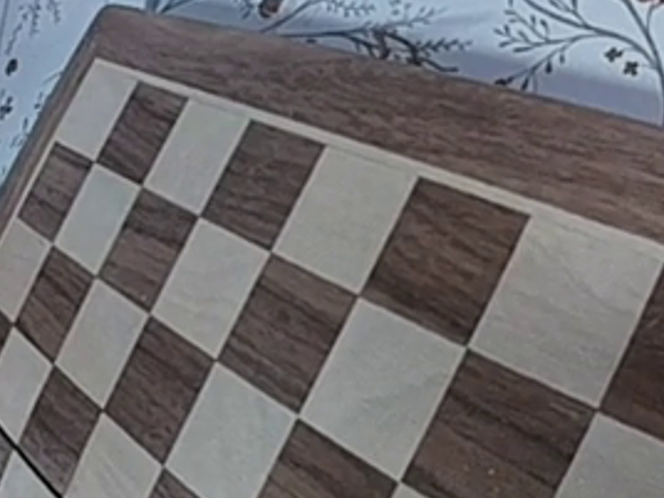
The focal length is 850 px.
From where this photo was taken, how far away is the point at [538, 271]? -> 16.1 cm.
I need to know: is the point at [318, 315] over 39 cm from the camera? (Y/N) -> N
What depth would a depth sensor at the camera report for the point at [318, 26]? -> 26.4 cm.
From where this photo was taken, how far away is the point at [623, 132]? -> It's 16.0 cm away.
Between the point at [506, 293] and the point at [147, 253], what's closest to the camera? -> Closer: the point at [506, 293]
